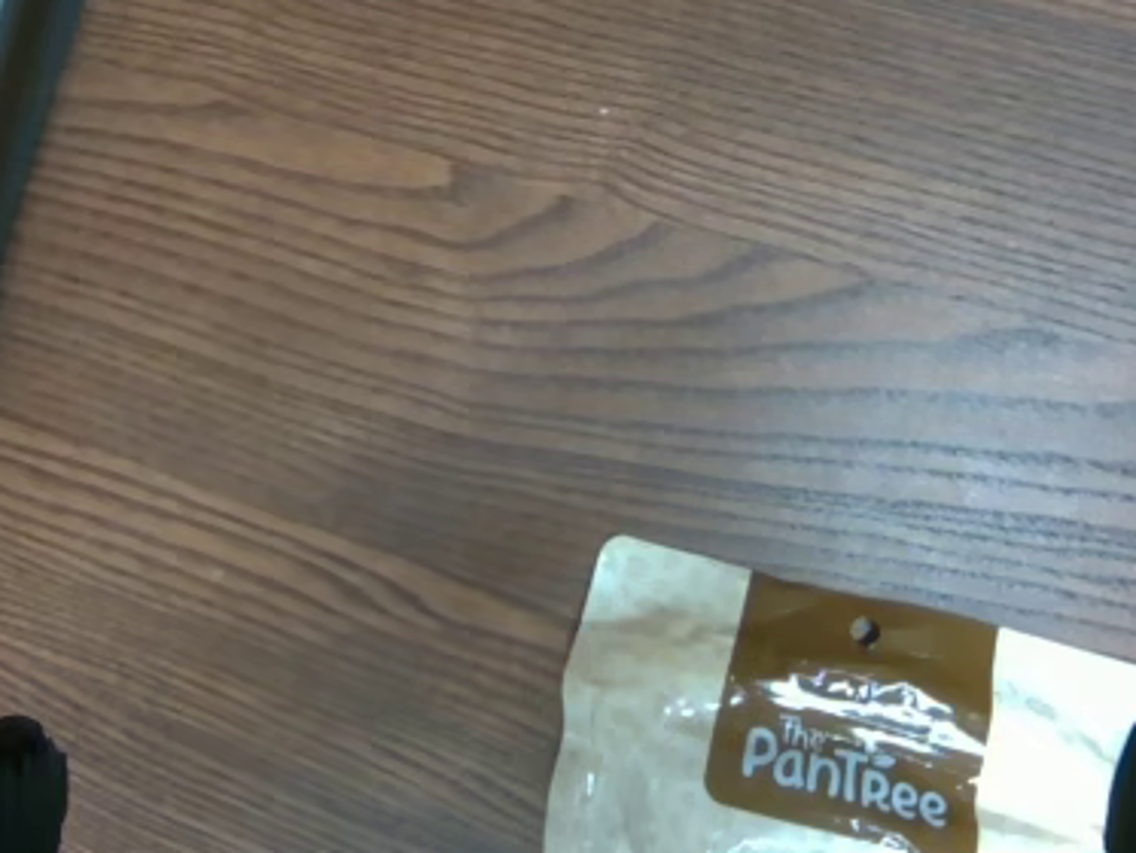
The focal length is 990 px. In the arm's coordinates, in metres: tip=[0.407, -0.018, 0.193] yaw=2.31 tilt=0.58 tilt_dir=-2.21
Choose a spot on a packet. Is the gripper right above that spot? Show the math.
Packet: pixel (832, 775)
Going straight down, the gripper lands at: (651, 619)
Gap right in the picture ≈ 0.050 m
Gap up in the picture ≈ -0.039 m
Picture right, in the arm's axes = (cos(yaw), sin(yaw)) = (cos(2.31), sin(2.31)) = (-0.674, 0.739)
Picture up, in the arm's axes = (-sin(yaw), cos(yaw)) = (-0.739, -0.674)
Move = gap right × picture right + gap up × picture up = 0.050 × (-0.674, 0.739) + (-0.039) × (-0.739, -0.674) = (-0.005, 0.063) m
Goal = tip + move = (0.407, -0.018) + (-0.005, 0.063) = (0.402, 0.045) m
Distance to move = √((-0.005)² + 0.063²) = 0.063 m
Lined up (within 0.02 m)? 0.063 ≥ 0.02, so no
